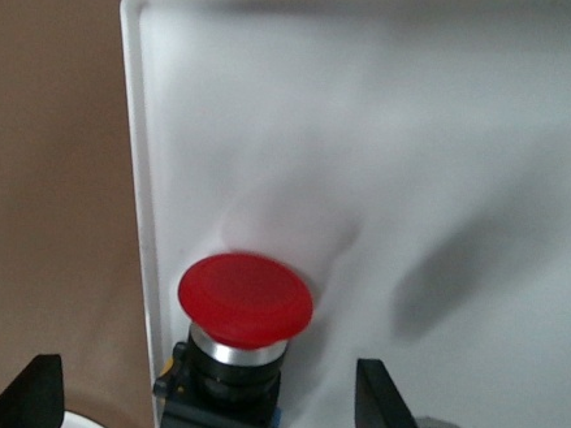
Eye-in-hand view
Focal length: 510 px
Planning a pinch grasp on the red button: how wide is it, in millimetres? No need to be exact. 38 mm
